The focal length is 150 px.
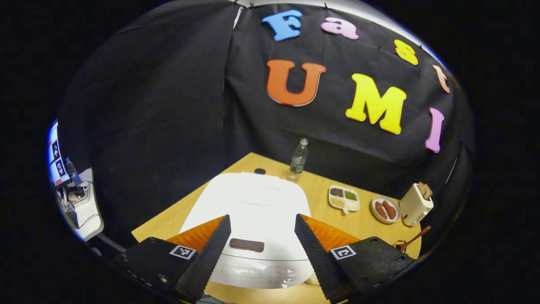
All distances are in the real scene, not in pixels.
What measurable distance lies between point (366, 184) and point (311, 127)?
0.539 meters

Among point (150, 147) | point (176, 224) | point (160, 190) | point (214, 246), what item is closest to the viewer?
point (214, 246)

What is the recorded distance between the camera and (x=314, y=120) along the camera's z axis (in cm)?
73.4

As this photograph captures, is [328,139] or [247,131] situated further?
[247,131]

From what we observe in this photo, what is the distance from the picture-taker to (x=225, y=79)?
0.799m

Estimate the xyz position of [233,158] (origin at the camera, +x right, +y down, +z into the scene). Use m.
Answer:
(-0.262, 0.054, 1.009)

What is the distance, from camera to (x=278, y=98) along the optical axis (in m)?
0.765

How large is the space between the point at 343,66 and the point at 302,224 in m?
0.855

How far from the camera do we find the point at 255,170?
701mm

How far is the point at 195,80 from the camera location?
0.641 m

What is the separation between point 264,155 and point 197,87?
2.086ft

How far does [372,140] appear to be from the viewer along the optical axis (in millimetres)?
638

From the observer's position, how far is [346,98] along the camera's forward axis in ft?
2.087

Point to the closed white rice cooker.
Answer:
(250, 208)

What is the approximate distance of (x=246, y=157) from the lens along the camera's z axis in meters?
0.801

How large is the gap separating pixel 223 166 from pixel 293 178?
602mm

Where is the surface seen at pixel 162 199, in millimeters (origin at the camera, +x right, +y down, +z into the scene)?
(-709, 344, 692)

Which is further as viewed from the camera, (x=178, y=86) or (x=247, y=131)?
(x=247, y=131)
